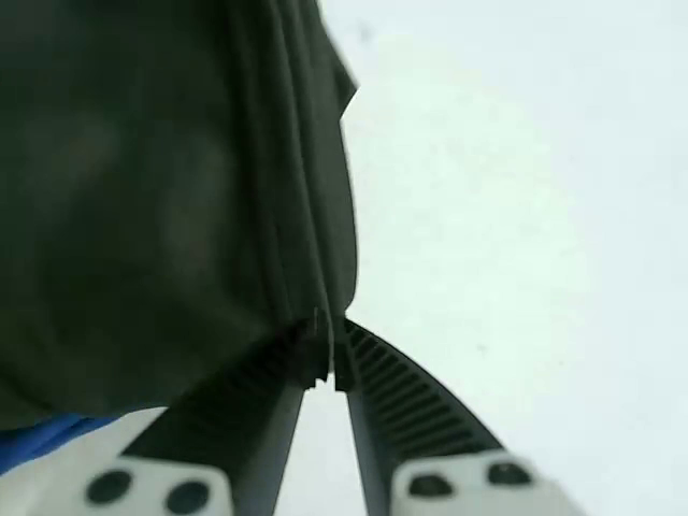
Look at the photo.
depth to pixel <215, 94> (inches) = 6.0
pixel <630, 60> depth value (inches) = 11.0
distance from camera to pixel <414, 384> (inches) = 4.1
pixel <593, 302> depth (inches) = 10.6
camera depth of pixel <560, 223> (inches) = 10.5
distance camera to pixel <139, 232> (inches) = 5.8
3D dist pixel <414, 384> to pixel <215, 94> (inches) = 4.2
